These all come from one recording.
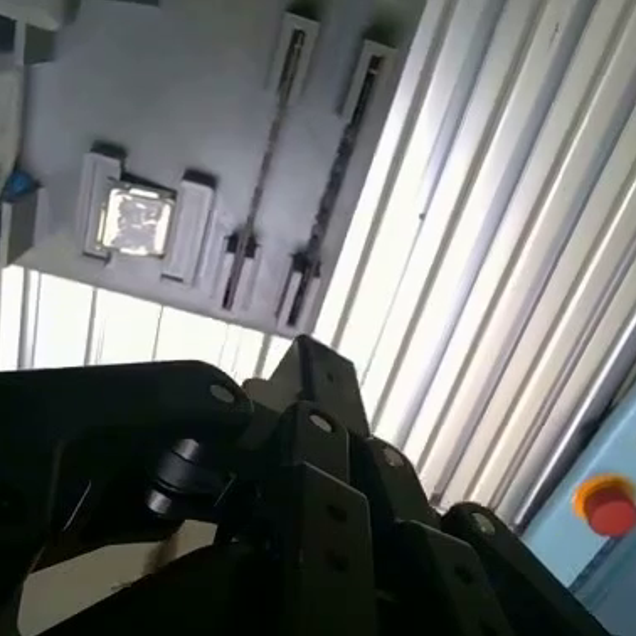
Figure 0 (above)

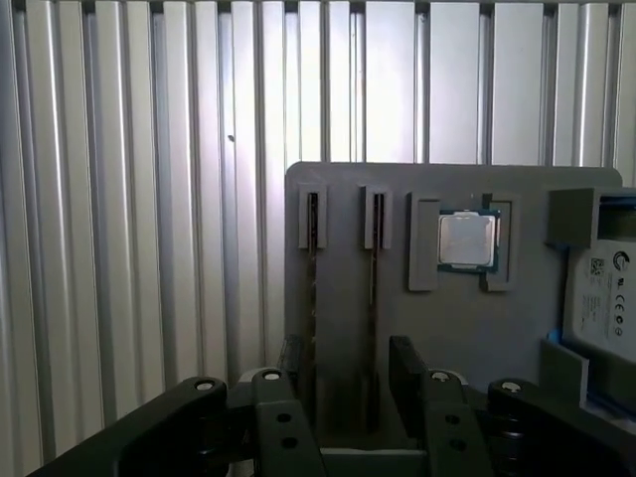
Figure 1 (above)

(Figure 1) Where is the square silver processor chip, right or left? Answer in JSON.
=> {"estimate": "right"}
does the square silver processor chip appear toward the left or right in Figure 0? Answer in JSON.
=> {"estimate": "left"}
